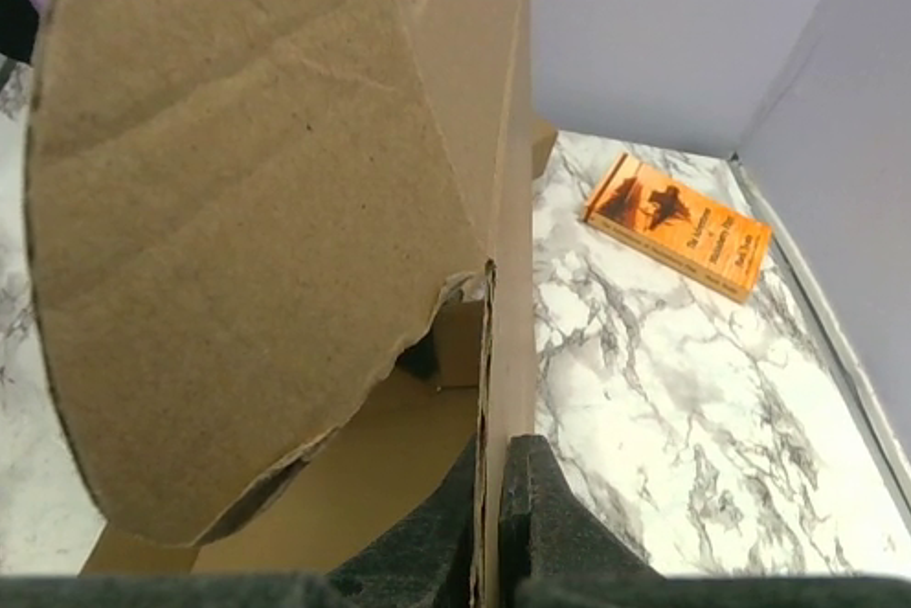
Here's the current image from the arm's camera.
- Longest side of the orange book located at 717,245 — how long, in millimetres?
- 173 mm
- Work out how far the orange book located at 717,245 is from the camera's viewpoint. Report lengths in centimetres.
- 69.5 cm
